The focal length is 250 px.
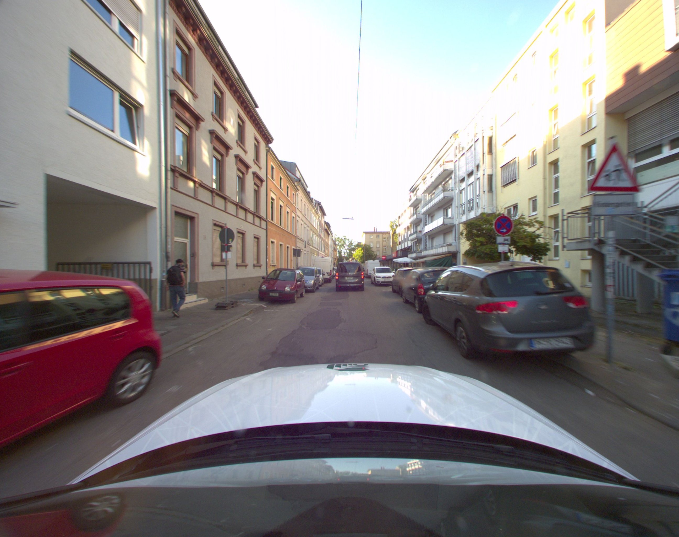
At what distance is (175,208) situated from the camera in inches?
353

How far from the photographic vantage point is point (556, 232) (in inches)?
533

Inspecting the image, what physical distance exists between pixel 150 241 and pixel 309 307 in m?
5.70

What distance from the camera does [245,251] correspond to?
15034mm

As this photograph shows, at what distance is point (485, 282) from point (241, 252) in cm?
1374

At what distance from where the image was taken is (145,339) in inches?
122

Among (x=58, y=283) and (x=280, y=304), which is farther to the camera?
(x=280, y=304)

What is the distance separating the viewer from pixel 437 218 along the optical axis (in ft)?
101

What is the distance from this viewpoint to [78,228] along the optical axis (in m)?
8.19

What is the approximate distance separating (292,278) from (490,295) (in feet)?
32.3

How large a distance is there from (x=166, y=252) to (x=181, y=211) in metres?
1.81

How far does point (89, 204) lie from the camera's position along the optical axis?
7925mm

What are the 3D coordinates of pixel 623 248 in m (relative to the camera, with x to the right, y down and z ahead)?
(7.54, -0.48, 6.85)

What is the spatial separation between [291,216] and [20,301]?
1016 inches

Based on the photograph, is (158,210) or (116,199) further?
(158,210)

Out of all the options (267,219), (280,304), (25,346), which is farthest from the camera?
(267,219)

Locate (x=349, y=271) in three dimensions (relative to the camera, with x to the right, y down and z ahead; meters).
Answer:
(0.32, 0.27, 15.73)

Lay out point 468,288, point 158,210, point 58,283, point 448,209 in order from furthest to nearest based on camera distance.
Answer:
point 448,209 → point 158,210 → point 468,288 → point 58,283

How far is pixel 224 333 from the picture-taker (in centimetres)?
633

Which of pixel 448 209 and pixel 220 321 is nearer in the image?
pixel 220 321

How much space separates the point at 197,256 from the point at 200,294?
5.02ft

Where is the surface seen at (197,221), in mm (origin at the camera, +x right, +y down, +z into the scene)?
(-5930, -1826, 10276)

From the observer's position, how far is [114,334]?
2.74 metres
